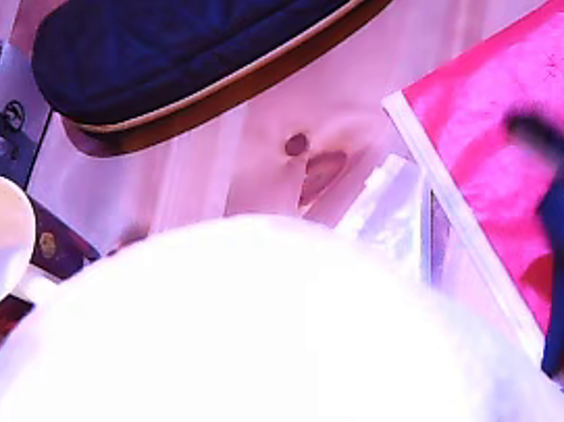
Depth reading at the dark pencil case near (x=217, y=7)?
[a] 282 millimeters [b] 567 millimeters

[b]

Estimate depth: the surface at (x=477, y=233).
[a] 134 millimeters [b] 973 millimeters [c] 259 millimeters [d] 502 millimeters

[d]

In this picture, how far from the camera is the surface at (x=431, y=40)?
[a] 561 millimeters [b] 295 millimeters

[a]

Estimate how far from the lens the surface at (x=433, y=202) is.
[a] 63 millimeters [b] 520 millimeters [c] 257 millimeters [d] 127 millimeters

[b]

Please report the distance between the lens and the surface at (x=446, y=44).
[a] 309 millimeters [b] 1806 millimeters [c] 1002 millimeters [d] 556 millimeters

[d]

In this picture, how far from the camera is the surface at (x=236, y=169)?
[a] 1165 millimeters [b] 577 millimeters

[b]

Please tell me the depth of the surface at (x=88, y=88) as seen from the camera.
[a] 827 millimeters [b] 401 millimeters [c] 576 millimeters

[c]

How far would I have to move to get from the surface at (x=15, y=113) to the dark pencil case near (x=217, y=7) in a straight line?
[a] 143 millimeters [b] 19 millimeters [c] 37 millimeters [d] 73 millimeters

[a]

